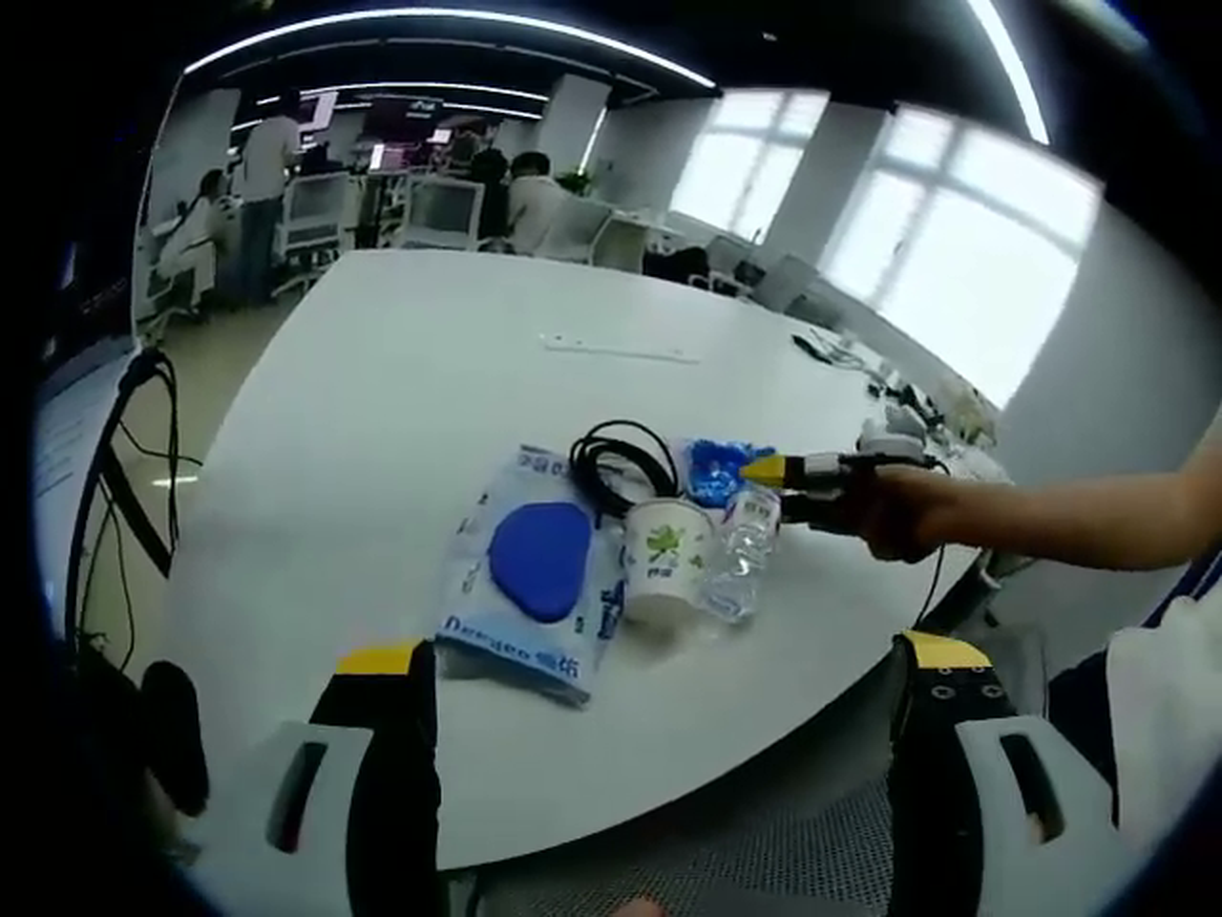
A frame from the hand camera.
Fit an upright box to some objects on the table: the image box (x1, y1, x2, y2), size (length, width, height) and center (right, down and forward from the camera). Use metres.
- white paper cup: [622, 499, 716, 630], [0.079, 0.066, 0.063], [0.034, 0.083, 0.291] m

